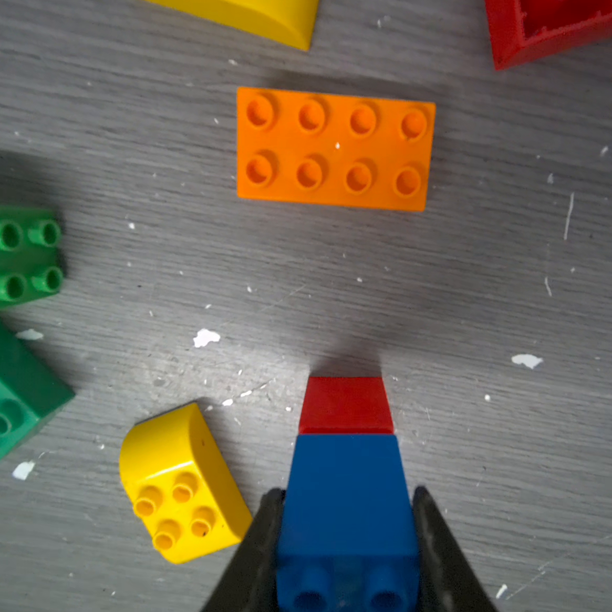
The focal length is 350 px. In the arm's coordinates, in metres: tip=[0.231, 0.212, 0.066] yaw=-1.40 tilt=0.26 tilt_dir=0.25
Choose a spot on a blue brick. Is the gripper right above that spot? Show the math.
Blue brick: at (349, 526)
Going straight down, the gripper lands at: (353, 505)
Offset right in the image ≈ -0.001 m
Offset up in the image ≈ 0.005 m, after correcting for the viewing angle (in raw pixels, the point is below the landing spot)
Image right, in the arm's axes = (cos(yaw), sin(yaw)) = (cos(-1.40), sin(-1.40)) = (0.170, -0.985)
Image up, in the arm's axes = (-sin(yaw), cos(yaw)) = (0.985, 0.170)
Move = offset right × image right + offset up × image up = -0.001 × (0.170, -0.985) + 0.005 × (0.985, 0.170) = (0.005, 0.002) m
New position = tip + move = (0.231, 0.212) + (0.005, 0.002) = (0.236, 0.214) m
Length of the move = √(0.005² + 0.002²) = 0.005 m
Lined up (within 0.02 m)? 0.005 < 0.02, so yes
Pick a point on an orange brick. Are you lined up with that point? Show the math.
Orange brick: at (335, 147)
Going straight down, the gripper lands at: (353, 505)
Offset right in the image ≈ -0.007 m
Offset up in the image ≈ 0.090 m
Image right, in the arm's axes = (cos(yaw), sin(yaw)) = (cos(-1.40), sin(-1.40)) = (0.170, -0.985)
Image up, in the arm's axes = (-sin(yaw), cos(yaw)) = (0.985, 0.170)
Move = offset right × image right + offset up × image up = -0.007 × (0.170, -0.985) + 0.090 × (0.985, 0.170) = (0.087, 0.022) m
New position = tip + move = (0.231, 0.212) + (0.087, 0.022) = (0.318, 0.234) m
Length of the move = √(0.087² + 0.022²) = 0.090 m
Lined up (within 0.02 m)? 0.090 ≥ 0.02, so no
